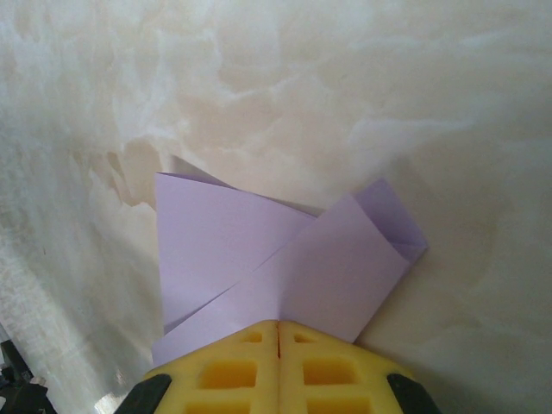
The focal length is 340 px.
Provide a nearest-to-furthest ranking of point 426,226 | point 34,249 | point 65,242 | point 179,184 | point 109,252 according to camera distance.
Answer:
point 426,226
point 179,184
point 109,252
point 65,242
point 34,249

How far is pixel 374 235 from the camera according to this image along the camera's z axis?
68 millimetres

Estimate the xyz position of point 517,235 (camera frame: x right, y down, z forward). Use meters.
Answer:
(0.038, 0.004, 0.053)

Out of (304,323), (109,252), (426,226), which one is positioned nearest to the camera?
(426,226)

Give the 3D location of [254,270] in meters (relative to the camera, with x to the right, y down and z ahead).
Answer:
(-0.006, 0.016, 0.094)

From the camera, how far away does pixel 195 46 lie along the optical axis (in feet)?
0.297

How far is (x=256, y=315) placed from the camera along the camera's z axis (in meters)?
0.097

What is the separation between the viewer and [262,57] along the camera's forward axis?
0.253 ft

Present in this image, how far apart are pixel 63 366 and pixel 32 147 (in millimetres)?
183

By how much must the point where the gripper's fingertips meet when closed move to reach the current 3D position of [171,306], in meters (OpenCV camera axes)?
(-0.040, 0.001, 0.035)

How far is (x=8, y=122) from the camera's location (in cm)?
22.0

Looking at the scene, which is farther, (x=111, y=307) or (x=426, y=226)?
(x=111, y=307)

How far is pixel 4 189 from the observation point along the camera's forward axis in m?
0.267

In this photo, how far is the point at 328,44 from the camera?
66mm

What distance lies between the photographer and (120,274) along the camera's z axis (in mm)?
157

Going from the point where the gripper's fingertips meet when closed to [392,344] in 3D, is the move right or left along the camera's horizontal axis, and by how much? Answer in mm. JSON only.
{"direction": "right", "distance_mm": 24}

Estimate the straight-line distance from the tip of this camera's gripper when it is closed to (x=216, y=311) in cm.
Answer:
2.6

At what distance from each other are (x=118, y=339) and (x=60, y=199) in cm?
8.3

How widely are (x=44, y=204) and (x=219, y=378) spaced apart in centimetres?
19.5

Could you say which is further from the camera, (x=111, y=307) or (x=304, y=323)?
(x=111, y=307)

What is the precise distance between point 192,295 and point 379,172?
79 mm

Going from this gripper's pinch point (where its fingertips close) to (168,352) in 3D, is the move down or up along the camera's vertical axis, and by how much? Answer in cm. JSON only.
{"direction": "down", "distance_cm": 2.3}

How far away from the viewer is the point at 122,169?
13.3 cm

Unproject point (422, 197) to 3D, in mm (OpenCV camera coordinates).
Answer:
(27, -2, 61)

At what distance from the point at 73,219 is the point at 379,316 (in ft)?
0.558

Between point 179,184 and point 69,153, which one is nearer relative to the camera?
point 179,184

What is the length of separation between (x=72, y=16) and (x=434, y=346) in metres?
0.164
